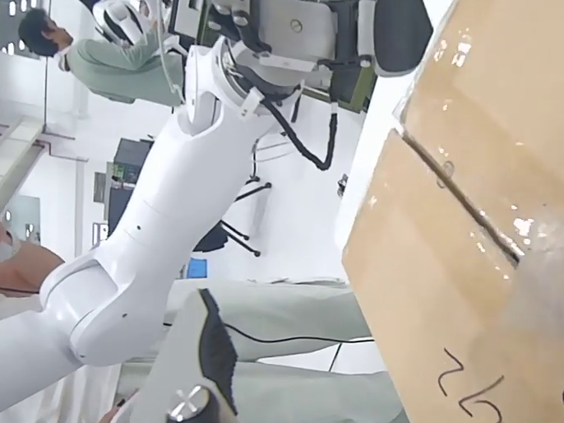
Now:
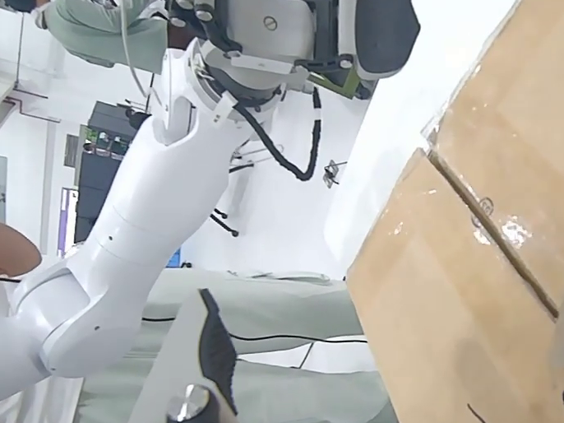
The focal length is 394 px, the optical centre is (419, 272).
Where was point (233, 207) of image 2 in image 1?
[253, 229]
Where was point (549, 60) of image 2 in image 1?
[490, 33]
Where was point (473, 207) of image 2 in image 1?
[439, 172]
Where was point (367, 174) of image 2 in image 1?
[370, 175]
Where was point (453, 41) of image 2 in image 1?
hidden
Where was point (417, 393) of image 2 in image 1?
[406, 349]
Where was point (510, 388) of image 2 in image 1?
[478, 326]
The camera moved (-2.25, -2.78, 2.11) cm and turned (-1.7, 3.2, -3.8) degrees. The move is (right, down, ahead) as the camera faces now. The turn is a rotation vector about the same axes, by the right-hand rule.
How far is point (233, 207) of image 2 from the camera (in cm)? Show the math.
In image 1: (253, 229)
Lens distortion: small
With the camera's turn undone = (253, 229) rotated by (1.7, -3.2, 3.8) degrees = (229, 204)
Disparity in x = 229 − 233 = -4 px, too small to triangulate
Depth by eye ≈ 313.9 cm
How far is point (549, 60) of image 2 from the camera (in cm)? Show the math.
In image 1: (490, 33)
Lens distortion: too large to triangulate
Depth by eye ≈ 15.5 cm
